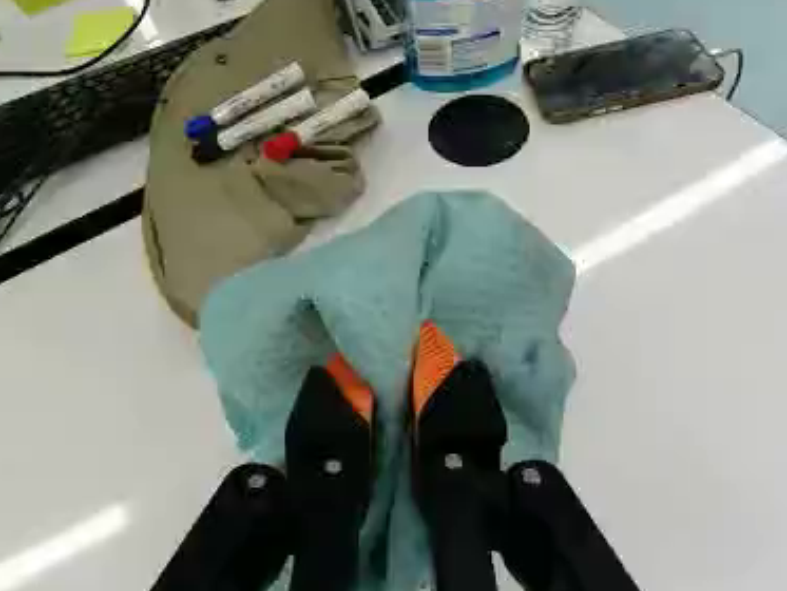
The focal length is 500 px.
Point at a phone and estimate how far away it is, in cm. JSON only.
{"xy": [661, 64], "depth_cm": 45.5}
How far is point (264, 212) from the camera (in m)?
0.409
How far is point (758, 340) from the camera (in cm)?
32.5
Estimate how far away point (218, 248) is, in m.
0.398
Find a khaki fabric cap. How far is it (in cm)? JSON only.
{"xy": [235, 212], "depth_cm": 41.4}
